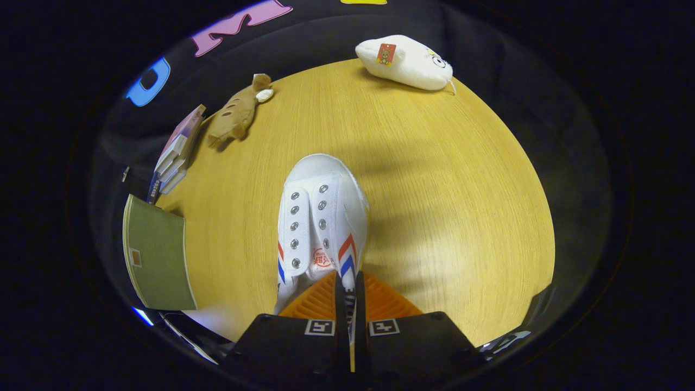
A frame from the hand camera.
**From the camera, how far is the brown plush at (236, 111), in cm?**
28 centimeters

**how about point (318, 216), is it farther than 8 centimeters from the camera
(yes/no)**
yes

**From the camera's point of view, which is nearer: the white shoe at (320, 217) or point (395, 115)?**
the white shoe at (320, 217)

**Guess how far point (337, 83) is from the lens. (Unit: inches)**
13 inches

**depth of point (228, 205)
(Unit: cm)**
25 centimeters

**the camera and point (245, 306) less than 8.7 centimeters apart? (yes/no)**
no

